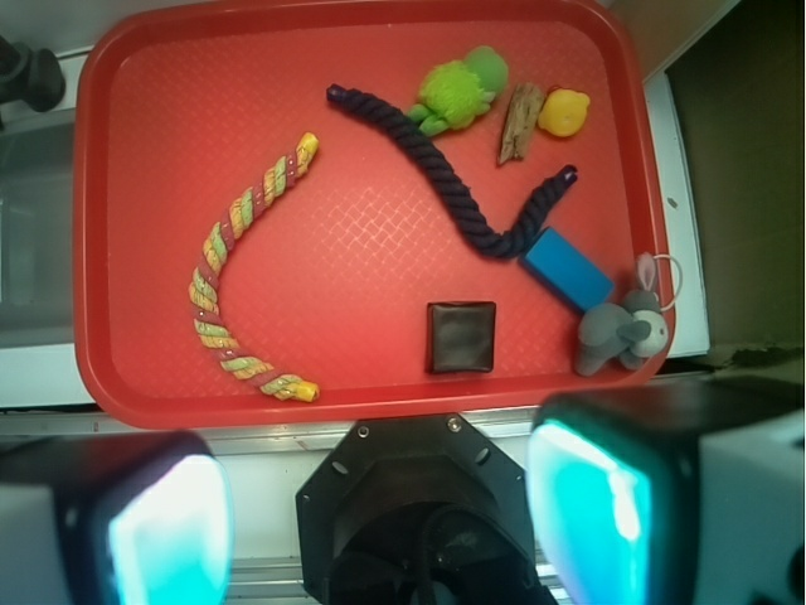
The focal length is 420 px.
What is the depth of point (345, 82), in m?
0.30
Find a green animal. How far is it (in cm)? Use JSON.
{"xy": [460, 88], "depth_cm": 27.2}
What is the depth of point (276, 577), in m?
0.27
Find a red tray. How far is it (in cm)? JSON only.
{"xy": [126, 153], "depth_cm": 28.8}
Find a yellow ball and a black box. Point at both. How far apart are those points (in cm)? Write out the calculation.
Yellow ball: at (563, 112), depth ≈ 27.6 cm
Black box: at (460, 338), depth ≈ 26.4 cm
Offset in the image plane ≈ 17.0 cm
Depth offset = 27.6 − 26.4 = 1.2 cm
Distance = √(offset in the image plane² + depth offset²) = √(17.0² + 1.2²) = 17.0 cm
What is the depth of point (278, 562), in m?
0.28
